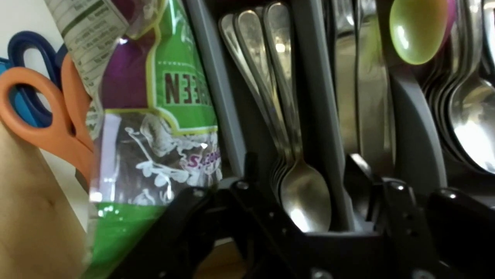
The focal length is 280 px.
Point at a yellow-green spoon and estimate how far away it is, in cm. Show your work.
Pixel: (417, 33)
Edge pixels: (390, 32), (449, 32)
Span in pixels = 449 − 390 = 59 px
Actual span ≈ 3.5 cm
Depth = focal length × actual span / span in pixels = 280 × 3.5 / 59 = 16.6 cm
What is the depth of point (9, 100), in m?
0.195
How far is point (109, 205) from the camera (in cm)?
10.5
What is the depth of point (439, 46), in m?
0.177
